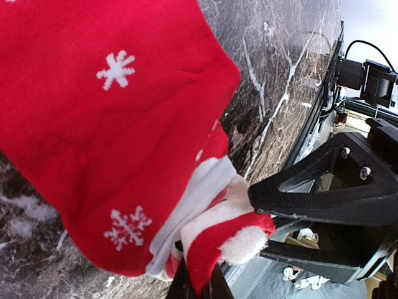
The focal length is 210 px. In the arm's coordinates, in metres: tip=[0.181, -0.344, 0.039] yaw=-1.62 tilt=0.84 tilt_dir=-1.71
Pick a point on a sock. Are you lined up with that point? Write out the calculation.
Sock: pixel (112, 138)
Going straight down, the gripper lands at: (159, 232)
Offset right in the image ~ -0.017 m
Offset up in the image ~ 0.064 m
Image right, in the arm's axes = (cos(yaw), sin(yaw)) = (cos(-1.62), sin(-1.62)) = (-0.049, -0.999)
Image up, in the arm's axes = (-sin(yaw), cos(yaw)) = (0.999, -0.049)
Move = offset right * image right + offset up * image up = -0.017 * (-0.049, -0.999) + 0.064 * (0.999, -0.049) = (0.065, 0.014) m
Target = tip + move = (0.181, -0.344) + (0.065, 0.014) = (0.246, -0.330) m
Length of the move = sqrt(0.065**2 + 0.014**2) = 0.066 m
Lined up (within 0.02 m)? 0.066 >= 0.02, so no
